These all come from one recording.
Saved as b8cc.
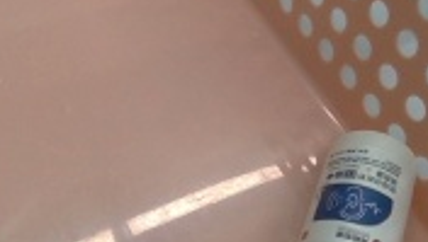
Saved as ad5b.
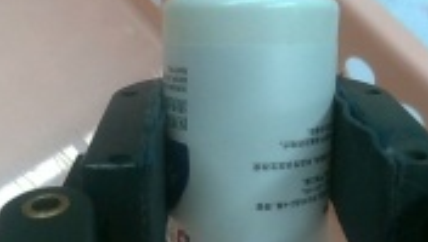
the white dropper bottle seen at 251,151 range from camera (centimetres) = 9
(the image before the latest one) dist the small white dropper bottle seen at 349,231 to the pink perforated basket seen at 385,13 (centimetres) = 7
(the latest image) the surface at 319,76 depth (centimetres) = 10
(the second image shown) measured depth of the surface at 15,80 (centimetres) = 19
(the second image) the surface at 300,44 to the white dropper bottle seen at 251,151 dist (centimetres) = 2
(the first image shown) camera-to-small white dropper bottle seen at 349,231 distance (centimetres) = 15
